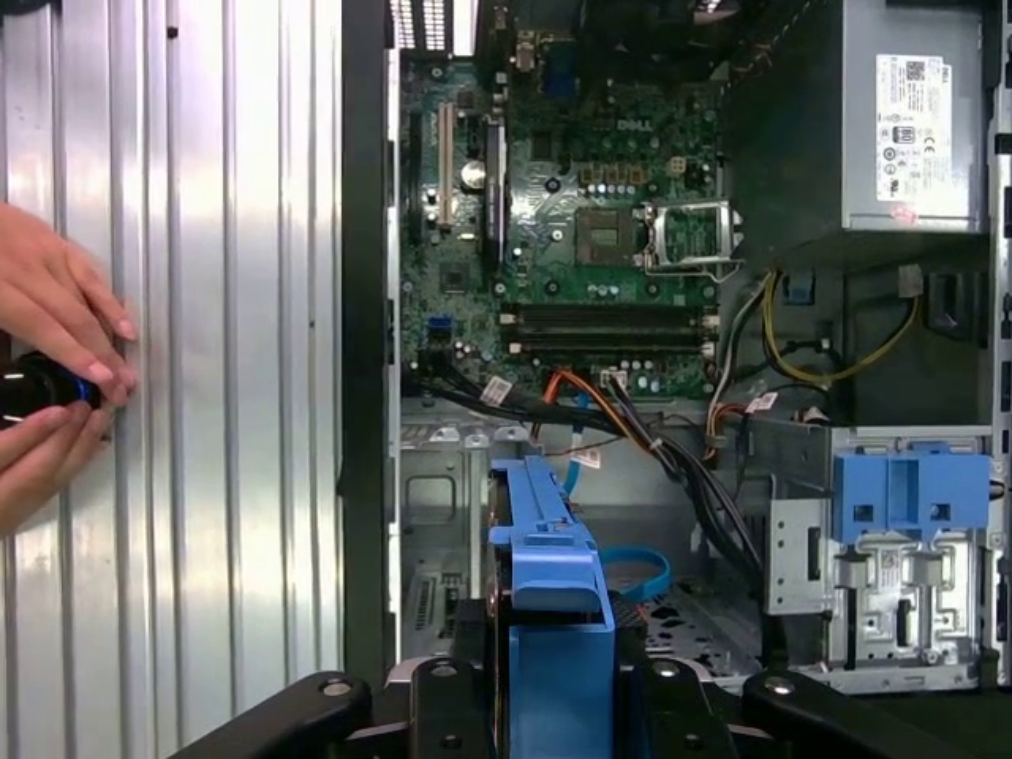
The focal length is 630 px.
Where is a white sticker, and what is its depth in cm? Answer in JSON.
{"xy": [911, 83], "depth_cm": 33.2}
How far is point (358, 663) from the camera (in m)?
0.30
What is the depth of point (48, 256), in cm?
42.0
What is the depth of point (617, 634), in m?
0.13
